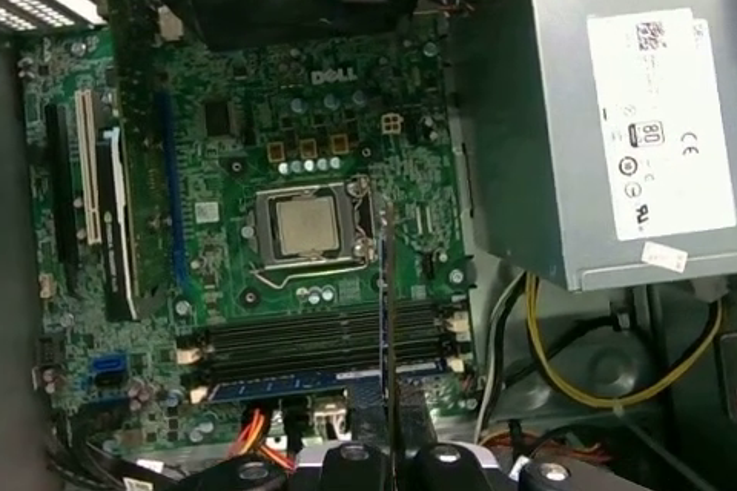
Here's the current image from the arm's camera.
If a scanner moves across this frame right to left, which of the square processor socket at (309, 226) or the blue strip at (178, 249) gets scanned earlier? The square processor socket.
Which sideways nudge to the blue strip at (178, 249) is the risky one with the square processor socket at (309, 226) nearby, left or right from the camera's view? Right.
